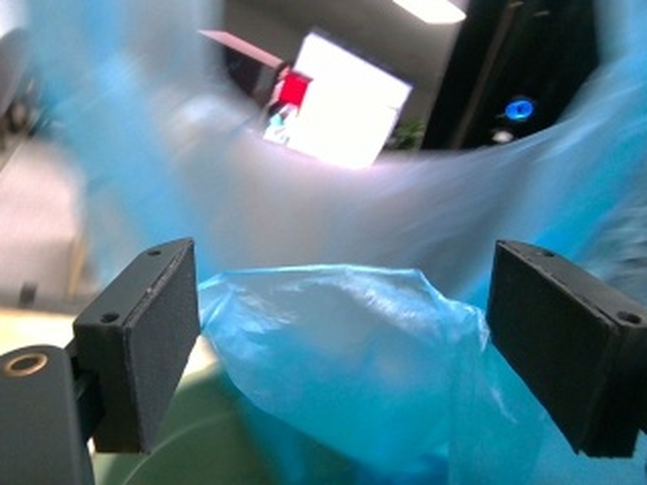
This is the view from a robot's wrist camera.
> What's the range from the camera to pixel x=191, y=279? No need to be exact.
0.1 m
> Measure the straight-line distance from pixel x=47, y=243 to pixel x=229, y=93. No need to be exact.
1.1 m
> Tell me the distance from the viewpoint to pixel x=411, y=49. No need to be exact.
4.4 m
> I want to know how far pixel x=47, y=243 is from the camera. No need to be exact.
2.0 m
> How far back from the lens is pixel x=229, y=93? No need to be exact.
2.1 m
> Pixel x=500, y=43 and pixel x=69, y=269: which is further from the camera?
pixel x=69, y=269
> What's the depth to pixel x=67, y=235? No need to be exact.
2.1 m
